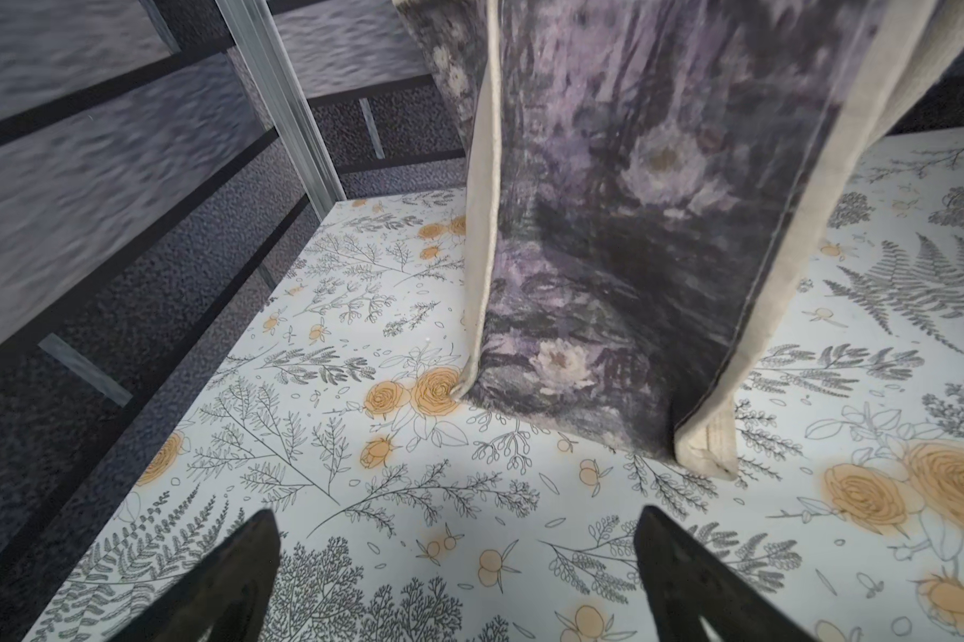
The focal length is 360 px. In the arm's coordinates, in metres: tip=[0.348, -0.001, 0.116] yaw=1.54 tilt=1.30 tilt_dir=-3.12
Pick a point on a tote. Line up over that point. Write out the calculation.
Tote: at (668, 125)
Where the gripper would land: (499, 616)
Error right in the picture ≈ 0.083 m
Error up in the picture ≈ 0.096 m
Picture right, in the arm's axes = (cos(yaw), sin(yaw)) = (cos(1.54), sin(1.54)) = (0.031, 1.000)
Picture up, in the arm's axes = (-sin(yaw), cos(yaw)) = (-1.000, 0.031)
Move = error right × picture right + error up × picture up = 0.083 × (0.031, 1.000) + 0.096 × (-1.000, 0.031) = (-0.093, 0.086) m
Goal = tip + move = (0.348, -0.001) + (-0.093, 0.086) = (0.255, 0.085) m
Distance to move = √((-0.093)² + 0.086²) = 0.127 m
Already lined up (within 0.02 m)? 0.127 ≥ 0.02, so no
